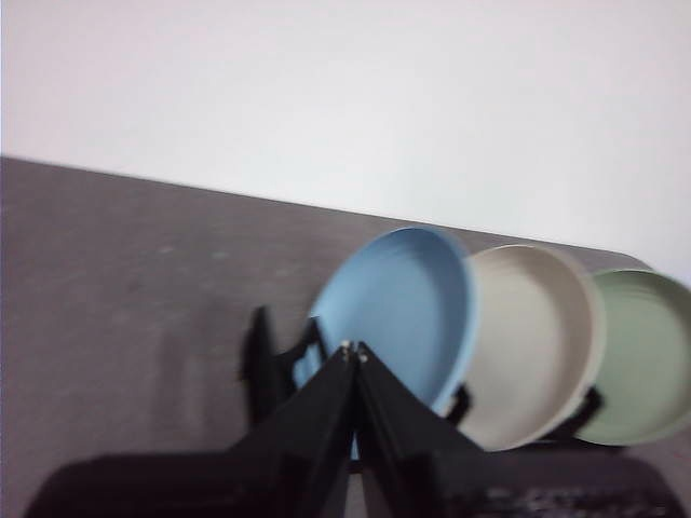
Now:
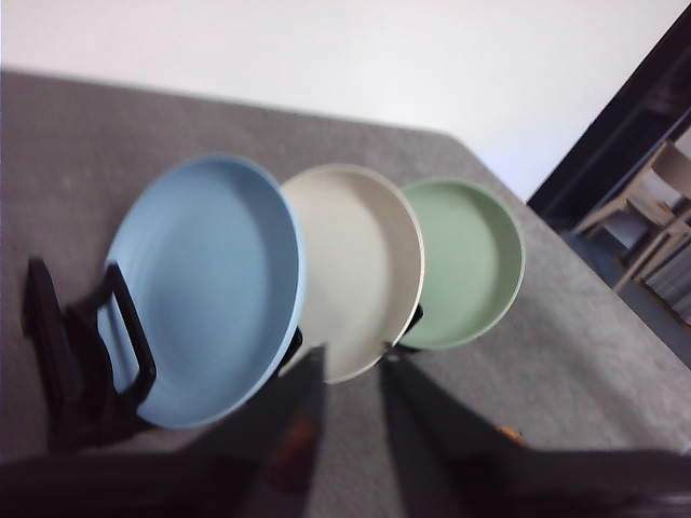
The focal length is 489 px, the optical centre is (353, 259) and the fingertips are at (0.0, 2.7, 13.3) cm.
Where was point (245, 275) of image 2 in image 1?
[422, 329]
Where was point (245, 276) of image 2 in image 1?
[422, 330]
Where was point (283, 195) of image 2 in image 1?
[463, 261]
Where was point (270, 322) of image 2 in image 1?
[437, 373]
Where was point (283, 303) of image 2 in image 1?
[449, 355]
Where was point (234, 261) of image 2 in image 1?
[414, 317]
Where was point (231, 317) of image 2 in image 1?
[405, 366]
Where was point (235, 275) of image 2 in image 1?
[413, 329]
